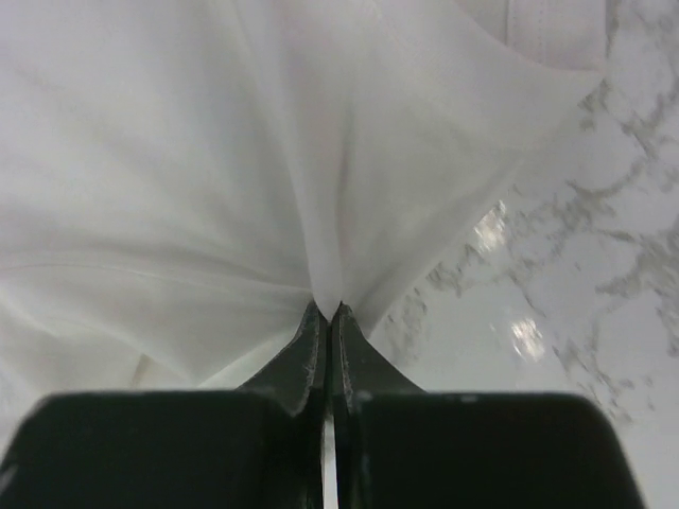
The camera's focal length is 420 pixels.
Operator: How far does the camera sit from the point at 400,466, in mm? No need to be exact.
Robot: 30
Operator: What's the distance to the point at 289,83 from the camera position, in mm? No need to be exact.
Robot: 133
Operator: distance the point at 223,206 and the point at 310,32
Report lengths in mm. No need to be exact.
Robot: 64
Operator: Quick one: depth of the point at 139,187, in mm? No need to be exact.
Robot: 148
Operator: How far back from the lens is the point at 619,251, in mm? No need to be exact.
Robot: 137
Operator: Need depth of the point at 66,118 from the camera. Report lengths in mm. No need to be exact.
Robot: 144
